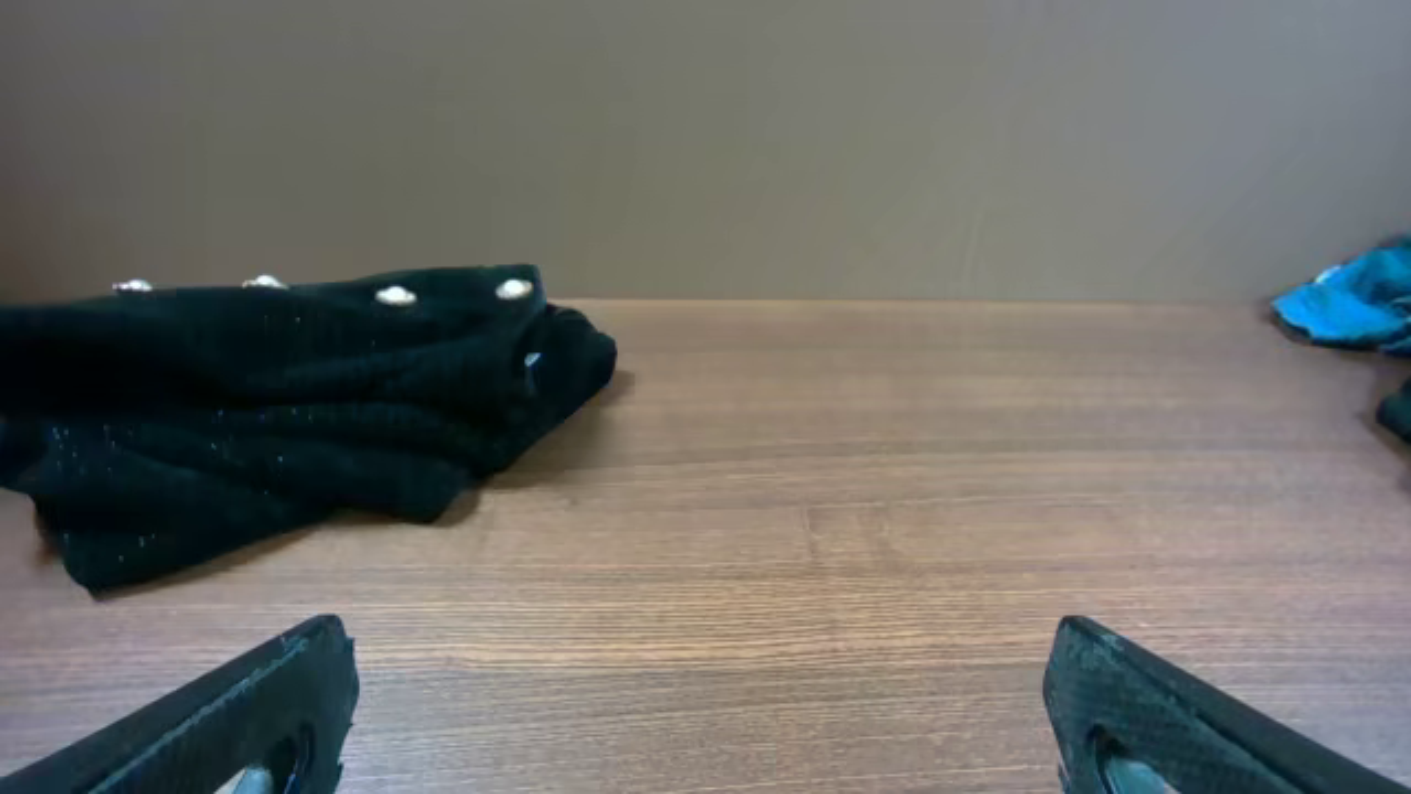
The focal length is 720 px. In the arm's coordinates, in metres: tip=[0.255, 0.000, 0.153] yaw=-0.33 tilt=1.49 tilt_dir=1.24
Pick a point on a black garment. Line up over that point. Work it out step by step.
Black garment: at (223, 411)
Spot straight below the gripper: below the image
Error right in the image: about -0.229 m
Error up in the image: about 0.225 m
Image right, in the arm's axes = (cos(yaw), sin(yaw)) = (cos(-0.33), sin(-0.33)) = (0.946, -0.324)
Image up, in the arm's axes = (-sin(yaw), cos(yaw)) = (0.324, 0.946)
Move = error right * image right + error up * image up = -0.229 * (0.946, -0.324) + 0.225 * (0.324, 0.946) = (-0.144, 0.287) m
New position = tip + move = (0.255, 0.000) + (-0.144, 0.287) = (0.111, 0.287) m
Length of the move = sqrt((-0.144)^2 + 0.287^2) = 0.321 m
Lined up before the move (within 0.02 m)? 0.321 >= 0.02, so no
